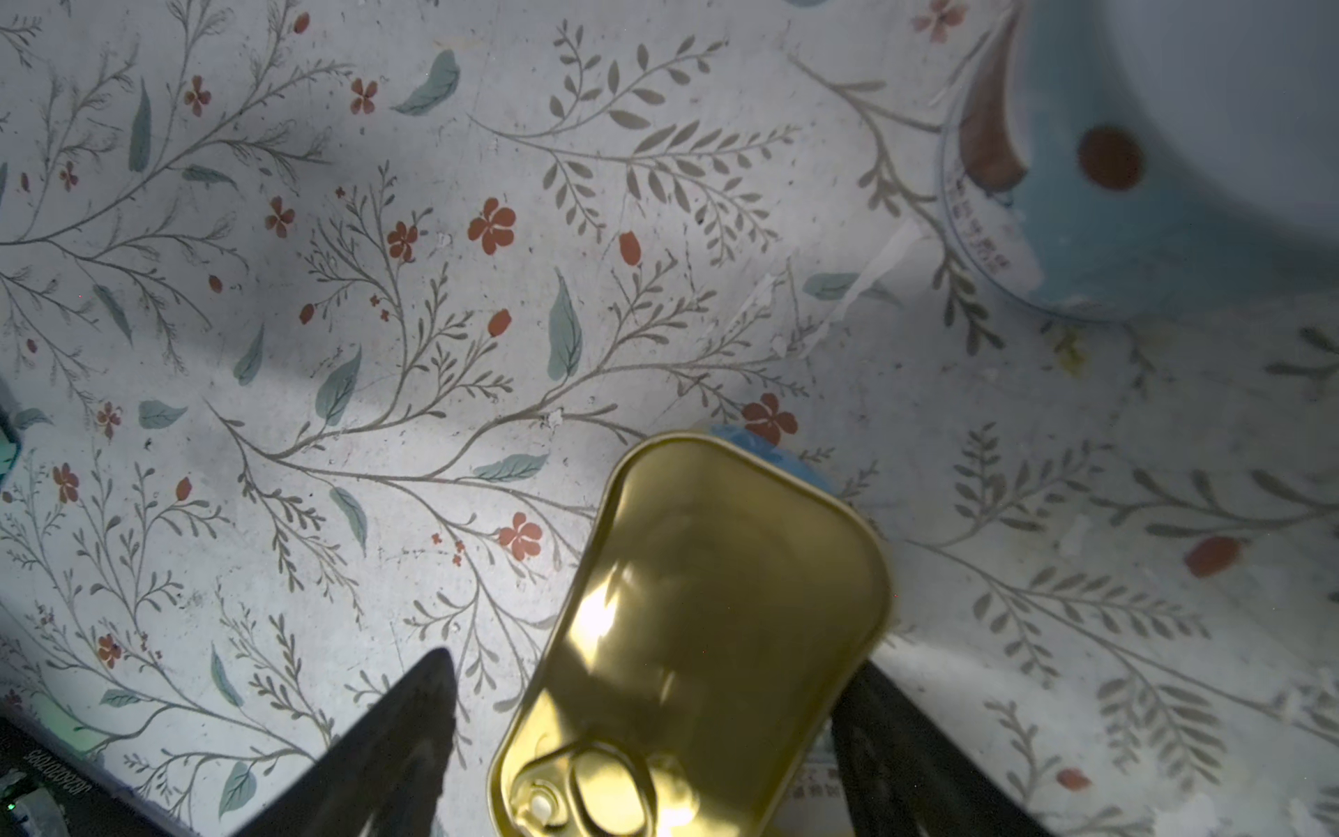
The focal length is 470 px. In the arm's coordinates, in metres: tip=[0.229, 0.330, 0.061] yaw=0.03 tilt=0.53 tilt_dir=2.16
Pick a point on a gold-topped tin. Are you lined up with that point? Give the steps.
Gold-topped tin: pixel (722, 617)
Going straight down, the gripper lands at: (639, 676)
Offset right in the picture ≈ 0.017 m
Offset up in the picture ≈ 0.014 m
Picture right, in the arm's axes = (cos(yaw), sin(yaw)) = (cos(0.03), sin(0.03)) = (1.000, 0.030)
Picture up, in the arm's axes = (-sin(yaw), cos(yaw)) = (-0.030, 1.000)
Move = offset right × picture right + offset up × picture up = 0.017 × (1.000, 0.030) + 0.014 × (-0.030, 1.000) = (0.017, 0.015) m
Target = tip + move = (0.229, 0.330) + (0.017, 0.015) = (0.246, 0.345) m
Length of the move = √(0.017² + 0.015²) = 0.023 m
Lined up (within 0.02 m)? 0.023 ≥ 0.02, so no
